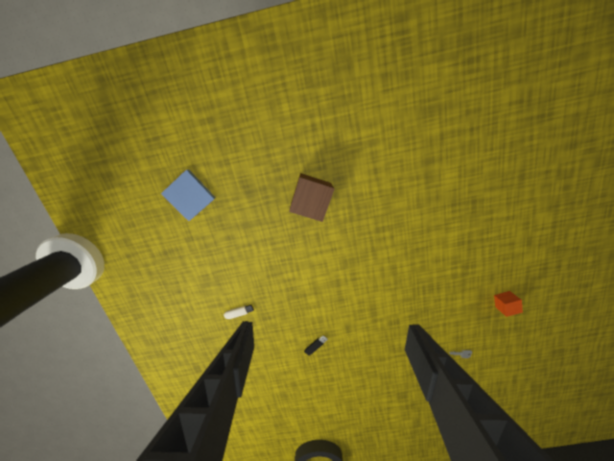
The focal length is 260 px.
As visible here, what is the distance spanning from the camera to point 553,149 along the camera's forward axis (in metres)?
0.365

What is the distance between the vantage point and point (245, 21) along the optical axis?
312mm

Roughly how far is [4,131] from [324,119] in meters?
0.439

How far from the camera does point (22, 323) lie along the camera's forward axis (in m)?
1.465

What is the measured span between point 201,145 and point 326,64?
0.198 metres

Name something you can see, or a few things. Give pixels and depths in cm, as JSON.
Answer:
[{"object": "USB stick", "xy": [238, 311], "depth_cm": 44.4}, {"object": "tile", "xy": [188, 195], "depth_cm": 37.5}, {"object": "cube", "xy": [312, 197], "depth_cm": 33.8}, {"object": "key", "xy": [462, 353], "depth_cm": 48.7}, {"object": "block", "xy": [508, 303], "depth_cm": 42.2}]

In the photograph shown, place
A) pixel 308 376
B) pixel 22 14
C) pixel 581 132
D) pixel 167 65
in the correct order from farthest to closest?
pixel 22 14 > pixel 308 376 > pixel 581 132 > pixel 167 65

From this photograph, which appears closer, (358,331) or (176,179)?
(176,179)

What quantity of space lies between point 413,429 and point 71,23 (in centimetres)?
173.7

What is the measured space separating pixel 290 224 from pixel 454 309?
1.081ft

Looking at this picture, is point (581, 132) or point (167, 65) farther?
point (581, 132)

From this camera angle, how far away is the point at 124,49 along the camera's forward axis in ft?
1.054

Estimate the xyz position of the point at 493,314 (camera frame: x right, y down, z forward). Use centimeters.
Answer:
(33.4, 15.0, 46.1)

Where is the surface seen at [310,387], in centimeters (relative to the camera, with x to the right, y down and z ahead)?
(0.7, 31.6, 51.8)

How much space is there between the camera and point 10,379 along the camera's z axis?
5.282ft

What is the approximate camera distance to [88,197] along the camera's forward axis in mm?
384

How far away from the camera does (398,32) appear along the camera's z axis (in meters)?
0.317

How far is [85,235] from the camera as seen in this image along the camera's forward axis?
40.5cm
